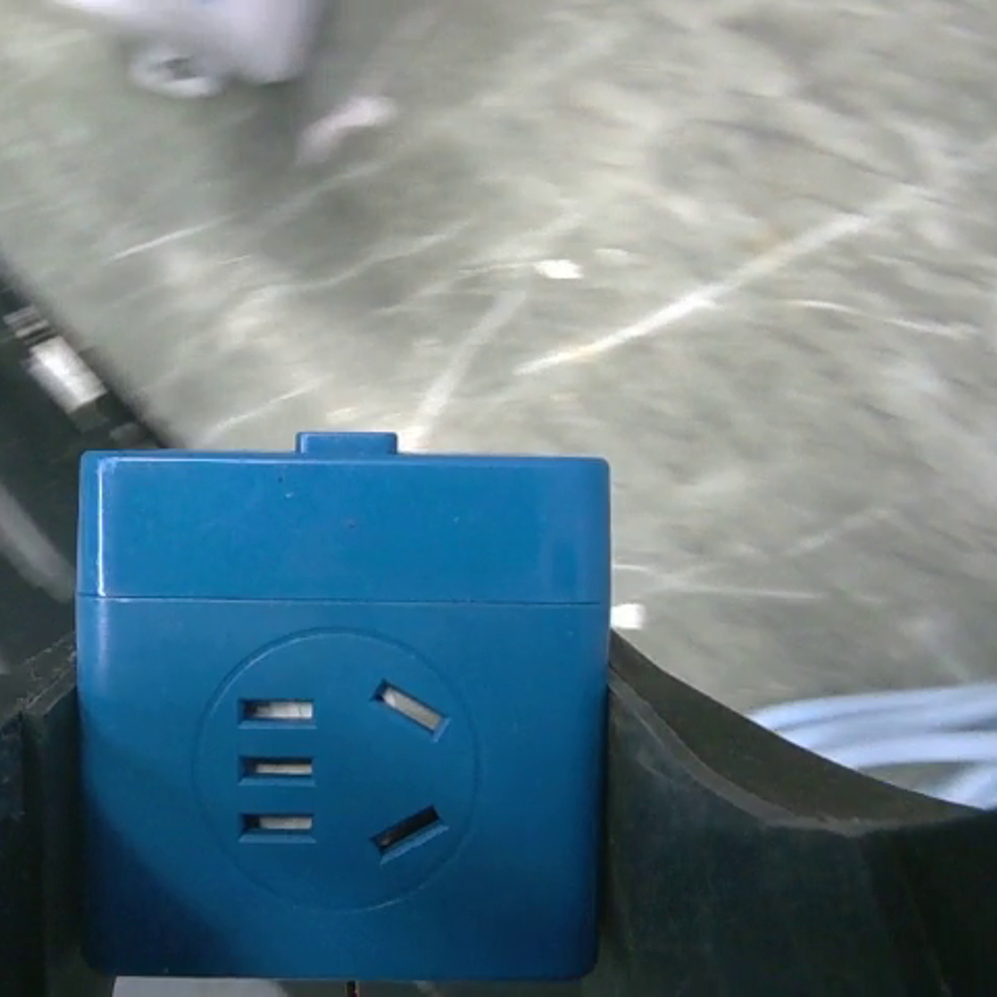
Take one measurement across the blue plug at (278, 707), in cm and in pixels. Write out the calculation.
Physical size ≈ 5.8 cm
Edge pixels: (79, 707), (605, 707)
Size in pixels = 605 - 79 = 526 px
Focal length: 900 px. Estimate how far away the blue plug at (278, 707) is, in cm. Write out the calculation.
Distance = focal length * physical size / size in pixels = 900 * 5.8 / 526 = 9.9 cm
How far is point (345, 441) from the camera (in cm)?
10.7
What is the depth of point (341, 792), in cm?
9.8
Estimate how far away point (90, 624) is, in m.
0.100
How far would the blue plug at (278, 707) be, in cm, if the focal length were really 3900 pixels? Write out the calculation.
Distance = focal length * physical size / size in pixels = 3900 * 5.8 / 526 = 43.0 cm
